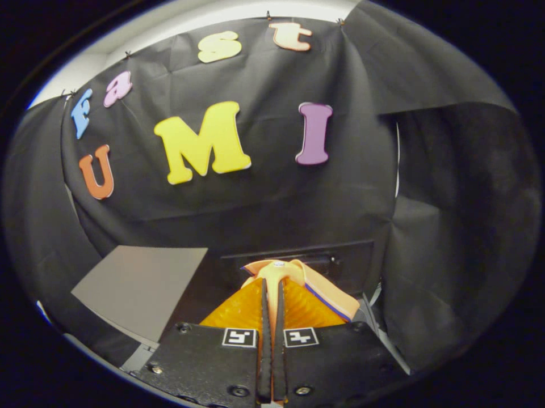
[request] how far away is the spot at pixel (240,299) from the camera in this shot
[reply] Around 10.1 centimetres.
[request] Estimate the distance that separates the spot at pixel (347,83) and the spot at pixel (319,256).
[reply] ~77.5 centimetres
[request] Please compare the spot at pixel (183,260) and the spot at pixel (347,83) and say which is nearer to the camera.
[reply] It's the spot at pixel (183,260).
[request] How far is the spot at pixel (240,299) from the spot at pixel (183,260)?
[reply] Approximately 36.6 centimetres.
